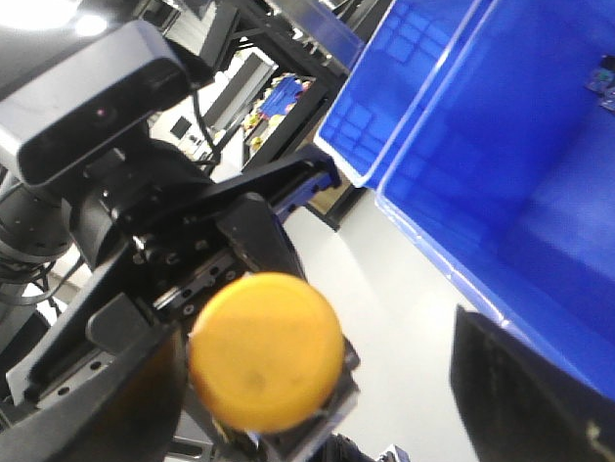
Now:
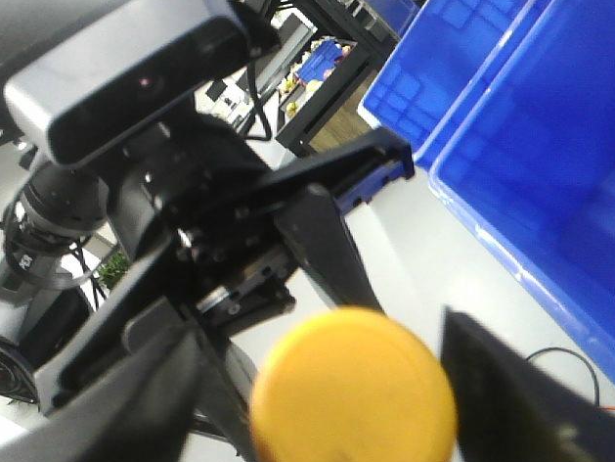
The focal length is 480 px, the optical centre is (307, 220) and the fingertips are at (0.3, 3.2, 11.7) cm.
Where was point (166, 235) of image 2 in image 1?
[123, 242]
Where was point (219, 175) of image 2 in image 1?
[168, 189]
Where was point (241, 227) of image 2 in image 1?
[190, 232]
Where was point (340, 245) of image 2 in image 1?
[273, 241]
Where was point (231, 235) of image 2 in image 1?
[181, 240]
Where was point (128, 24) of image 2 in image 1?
[83, 67]
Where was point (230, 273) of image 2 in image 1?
[182, 275]
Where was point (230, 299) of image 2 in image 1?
[182, 296]
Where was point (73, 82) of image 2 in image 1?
[39, 115]
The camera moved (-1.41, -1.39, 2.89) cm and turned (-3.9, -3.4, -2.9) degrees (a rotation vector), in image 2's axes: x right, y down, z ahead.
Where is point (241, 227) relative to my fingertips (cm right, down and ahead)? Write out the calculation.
Same point in image 1: (190, 232)
Lens distortion: small
Corrected for the turn = (190, 232) rotated by (3.9, 3.4, 2.9) degrees = (220, 194)
Shift in y = 194 − 227 = -33 px
Pixels from centre = 194 − 220 = -26 px
Depth = (focal length × move down − pixels from centre × move ahead) / shift = (480 × (-1.39) − (-26) × 2.89) / (-33) = (-667.2 − (-75.14)) / (-33) = -592.06 / (-33) = 17.9 cm
Right of the camera = (x − centre x) × depth / focal length = (241 − 307) × 17.9 / 480 = -2.5 cm
Down from the camera = (y − centre y) × depth / focal length = (227 − 220) × 17.9 / 480 = 0.3 cm
Offset = (right, down, depth) − fingertips = (-2.5, 0.3, 17.9) − (0.3, 3.2, 11.7) = (-2.8, -2.9, 6.2) cm
If I closed now, would that point be between the fingertips? no
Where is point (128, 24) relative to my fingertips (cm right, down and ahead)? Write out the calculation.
Same point in image 1: (83, 67)
Lens distortion: small, but there's too little parallax to triangulate reliably
Estimated depth ≈ 15.1 cm
Right of the camera = (x − centre x) × depth / focal length = (128 − 307) × 15.1 / 480 = -5.6 cm
Down from the camera = (y − centre y) × depth / focal length = (24 − 220) × 15.1 / 480 = -6.2 cm
Offset = (right, down, depth) − fingertips = (-5.6, -6.2, 15.1) − (0.3, 3.2, 11.7) = (-5.9, -9.4, 3.4) cm
If I closed now, would that point be between the fingertips? no
